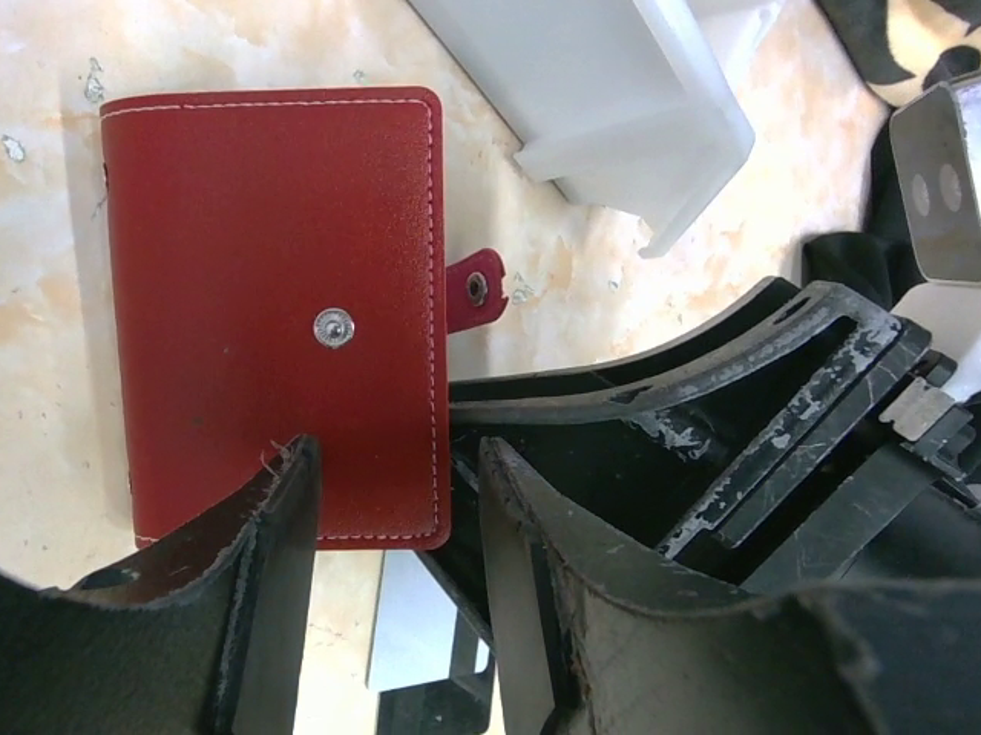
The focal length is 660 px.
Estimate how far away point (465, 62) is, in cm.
22.4
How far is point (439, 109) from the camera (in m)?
0.14
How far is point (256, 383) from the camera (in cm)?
15.2
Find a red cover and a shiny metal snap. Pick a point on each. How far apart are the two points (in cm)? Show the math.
Red cover: at (276, 184), depth ≈ 14.6 cm
Shiny metal snap: at (336, 328), depth ≈ 15.0 cm
Offset across the image ≈ 3.4 cm
Depth offset = 15.0 - 14.6 = 0.4 cm
Total distance = √(offset across the image² + depth offset²) = √(3.4² + 0.4²) = 3.4 cm
